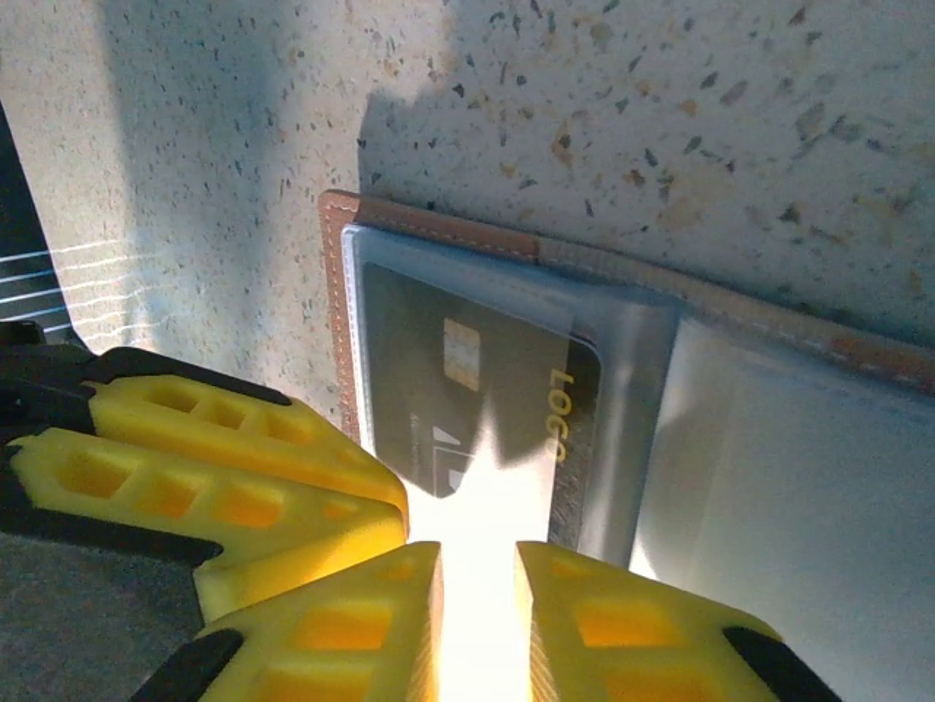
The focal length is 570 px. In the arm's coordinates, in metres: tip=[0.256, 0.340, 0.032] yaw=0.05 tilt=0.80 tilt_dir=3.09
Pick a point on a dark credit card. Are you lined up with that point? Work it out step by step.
Dark credit card: pixel (468, 386)
Going straight down, the gripper lands at: (520, 539)
Offset right in the picture ≈ -0.012 m
Offset up in the picture ≈ 0.026 m
Picture right, in the arm's axes = (cos(yaw), sin(yaw)) = (cos(0.05), sin(0.05)) = (0.999, 0.050)
Picture up, in the arm's axes = (-sin(yaw), cos(yaw)) = (-0.050, 0.999)
Move = offset right · picture right + offset up · picture up = -0.012 · (0.999, 0.050) + 0.026 · (-0.050, 0.999) = (-0.013, 0.025) m
Goal = tip + move = (0.256, 0.340) + (-0.013, 0.025) = (0.243, 0.365) m
Length of the move = √((-0.013)² + 0.025²) = 0.028 m
Lined up (within 0.02 m)? 0.028 ≥ 0.02, so no
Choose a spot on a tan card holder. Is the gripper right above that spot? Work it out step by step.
Tan card holder: pixel (440, 228)
Going straight down, the gripper lands at: (520, 539)
Offset right in the picture ≈ -0.029 m
Offset up in the picture ≈ 0.049 m
Picture right, in the arm's axes = (cos(yaw), sin(yaw)) = (cos(0.05), sin(0.05)) = (0.999, 0.050)
Picture up, in the arm's axes = (-sin(yaw), cos(yaw)) = (-0.050, 0.999)
Move = offset right · picture right + offset up · picture up = -0.029 · (0.999, 0.050) + 0.049 · (-0.050, 0.999) = (-0.031, 0.048) m
Goal = tip + move = (0.256, 0.340) + (-0.031, 0.048) = (0.225, 0.388) m
Length of the move = √((-0.031)² + 0.048²) = 0.057 m
Lined up (within 0.02 m)? 0.057 ≥ 0.02, so no
